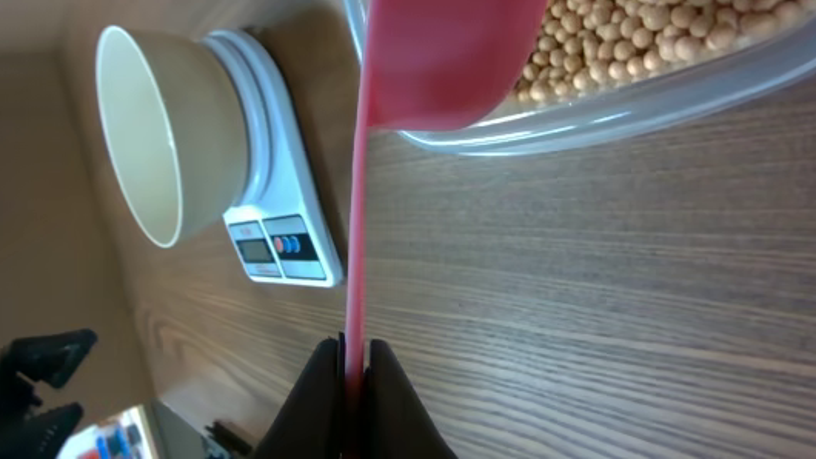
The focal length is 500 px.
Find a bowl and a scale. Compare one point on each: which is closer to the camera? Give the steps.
Bowl: at (173, 125), depth ≈ 31.0 cm
Scale: at (276, 222), depth ≈ 40.5 cm
Depths: 31.0 < 40.5
Answer: bowl
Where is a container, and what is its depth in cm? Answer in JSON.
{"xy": [659, 102], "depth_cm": 12.6}
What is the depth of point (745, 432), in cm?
19.3
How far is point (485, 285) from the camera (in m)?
0.28
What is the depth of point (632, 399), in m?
0.23
